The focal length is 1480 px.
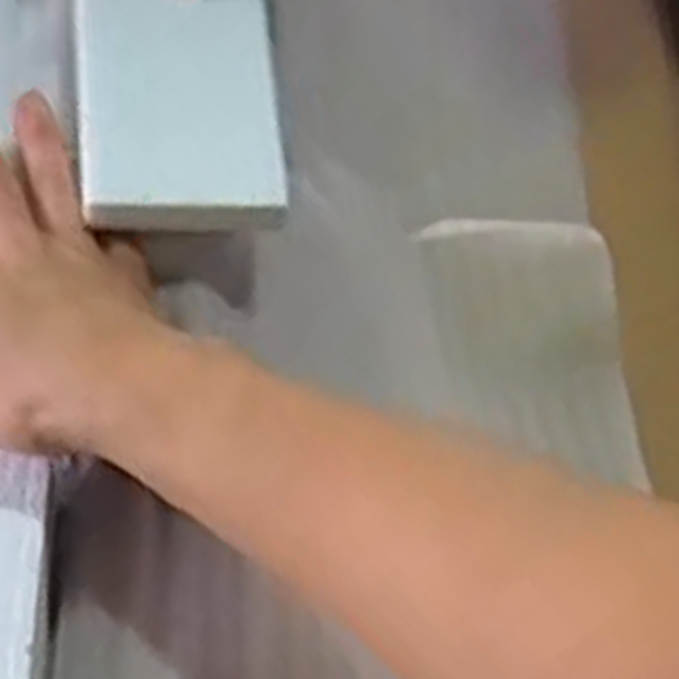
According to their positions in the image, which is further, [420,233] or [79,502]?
[420,233]

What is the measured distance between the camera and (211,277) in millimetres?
526

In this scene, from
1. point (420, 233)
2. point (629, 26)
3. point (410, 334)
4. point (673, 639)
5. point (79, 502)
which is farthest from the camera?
point (629, 26)

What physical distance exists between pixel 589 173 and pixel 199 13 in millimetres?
297

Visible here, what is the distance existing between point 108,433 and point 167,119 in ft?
0.489

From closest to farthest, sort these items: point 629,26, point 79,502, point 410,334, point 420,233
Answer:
point 79,502, point 410,334, point 420,233, point 629,26

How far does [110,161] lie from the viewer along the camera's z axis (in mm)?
506

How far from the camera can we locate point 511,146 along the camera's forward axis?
31.25 inches

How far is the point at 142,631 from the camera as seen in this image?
433mm

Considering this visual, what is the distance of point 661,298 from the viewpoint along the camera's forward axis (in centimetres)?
76.9

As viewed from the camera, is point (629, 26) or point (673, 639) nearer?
point (673, 639)

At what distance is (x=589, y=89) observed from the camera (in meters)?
0.819

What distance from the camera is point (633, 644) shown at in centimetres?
33.2

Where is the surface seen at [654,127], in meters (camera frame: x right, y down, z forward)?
(0.168, -0.113, 0.839)

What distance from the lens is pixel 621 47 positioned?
84.6 cm

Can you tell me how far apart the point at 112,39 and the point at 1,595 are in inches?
8.51

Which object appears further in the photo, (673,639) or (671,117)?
(671,117)

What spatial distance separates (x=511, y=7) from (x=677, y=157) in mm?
123

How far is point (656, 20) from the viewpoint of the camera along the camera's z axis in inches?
34.64

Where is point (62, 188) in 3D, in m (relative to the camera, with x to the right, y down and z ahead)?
(-0.095, -0.052, 0.506)

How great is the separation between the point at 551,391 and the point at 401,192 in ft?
0.474

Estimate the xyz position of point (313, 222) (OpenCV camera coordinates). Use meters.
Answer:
(-0.011, -0.047, 0.613)

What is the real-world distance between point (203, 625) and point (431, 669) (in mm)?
94
